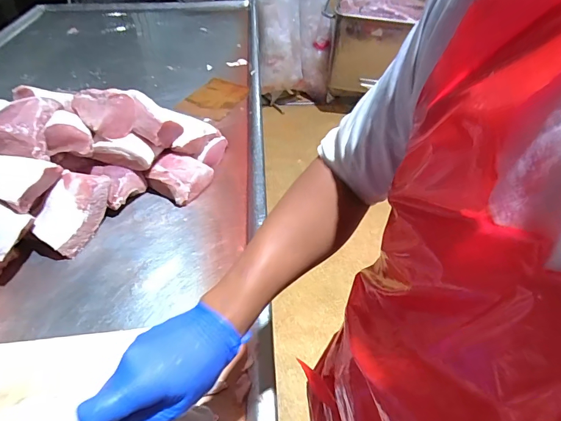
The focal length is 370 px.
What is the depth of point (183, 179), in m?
0.845
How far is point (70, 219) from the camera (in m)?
0.742
